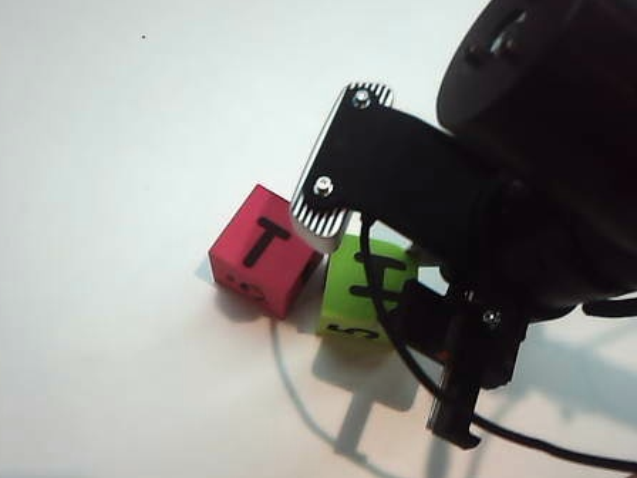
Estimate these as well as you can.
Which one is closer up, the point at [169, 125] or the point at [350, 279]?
The point at [350, 279]
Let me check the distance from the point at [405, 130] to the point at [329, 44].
~24.3 cm
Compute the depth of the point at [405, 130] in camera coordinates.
~25.9 cm
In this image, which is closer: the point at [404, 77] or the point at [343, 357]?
The point at [343, 357]
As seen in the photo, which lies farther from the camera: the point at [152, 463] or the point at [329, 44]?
The point at [329, 44]
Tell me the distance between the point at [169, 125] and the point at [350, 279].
~17.6 cm
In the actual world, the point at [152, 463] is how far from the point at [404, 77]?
~30.9 cm
